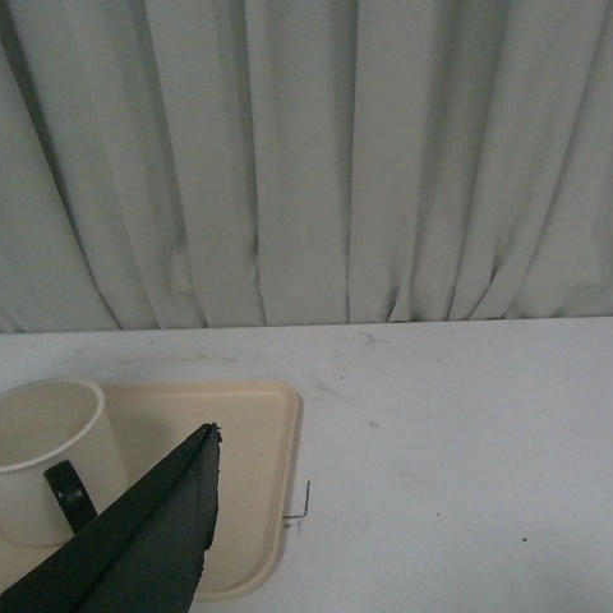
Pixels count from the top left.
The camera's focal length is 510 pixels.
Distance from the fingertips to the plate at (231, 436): 0.394 m.
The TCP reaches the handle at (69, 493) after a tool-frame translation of 0.195 m left, 0.188 m down and 0.141 m forward.
